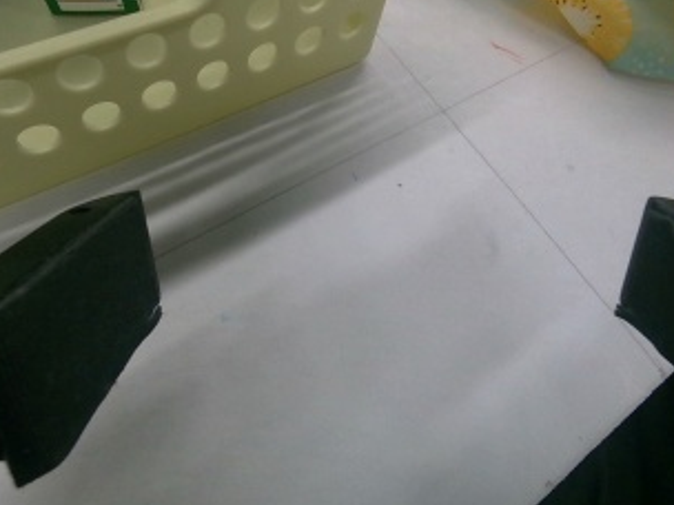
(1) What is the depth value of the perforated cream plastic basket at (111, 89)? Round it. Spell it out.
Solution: Twelve centimetres.
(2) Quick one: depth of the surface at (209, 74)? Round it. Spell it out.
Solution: Thirteen centimetres.
